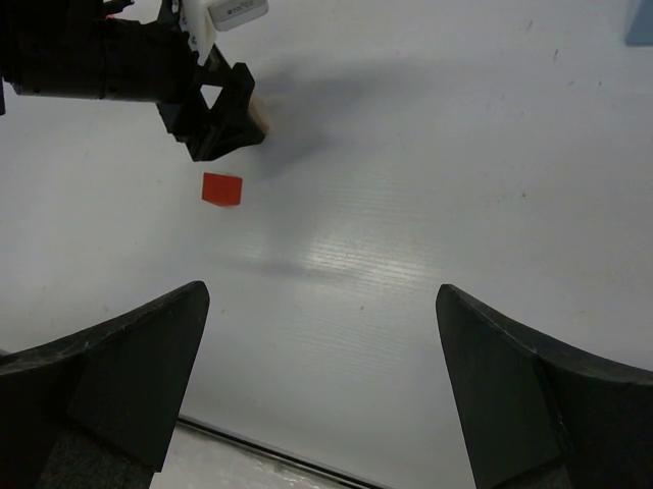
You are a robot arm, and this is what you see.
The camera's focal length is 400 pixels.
**the camera and the point at 339,423 less than 20 centimeters apart?**
no

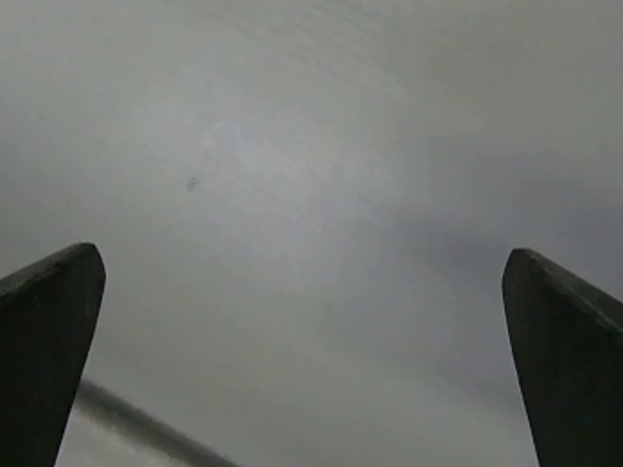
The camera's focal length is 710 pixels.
**the camera and the point at 422,29 less than 40 centimeters apart?**
yes

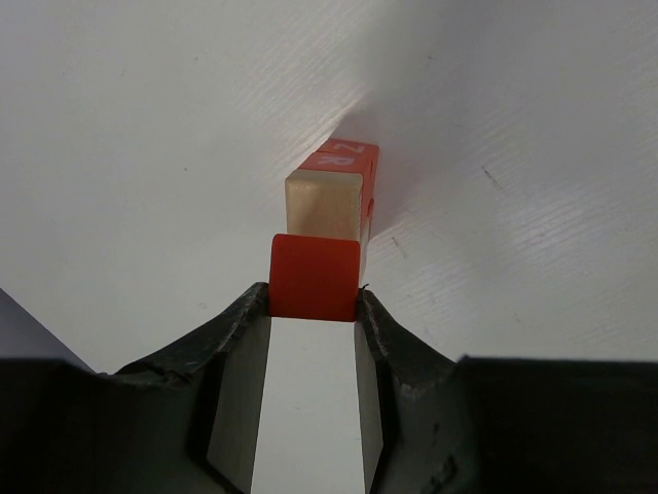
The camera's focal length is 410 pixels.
**the camera and the point at 87,169 less than 40 centimeters apart?**
yes

